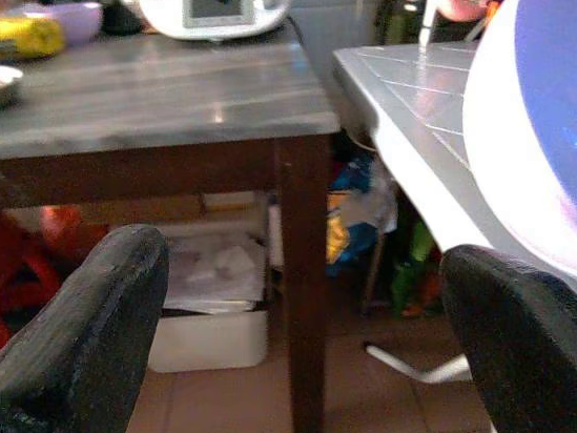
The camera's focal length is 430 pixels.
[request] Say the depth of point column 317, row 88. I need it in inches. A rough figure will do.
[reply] I'd estimate 21 in.
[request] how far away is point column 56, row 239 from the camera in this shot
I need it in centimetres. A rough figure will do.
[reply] Its depth is about 107 cm.
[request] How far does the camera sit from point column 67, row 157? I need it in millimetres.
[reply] Roughly 449 mm from the viewpoint.
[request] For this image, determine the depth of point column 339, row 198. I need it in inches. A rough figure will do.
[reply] Depth: 35 in.
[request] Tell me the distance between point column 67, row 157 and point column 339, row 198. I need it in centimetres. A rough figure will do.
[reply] Somewhere around 55 cm.
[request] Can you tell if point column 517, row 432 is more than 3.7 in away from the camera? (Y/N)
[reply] N
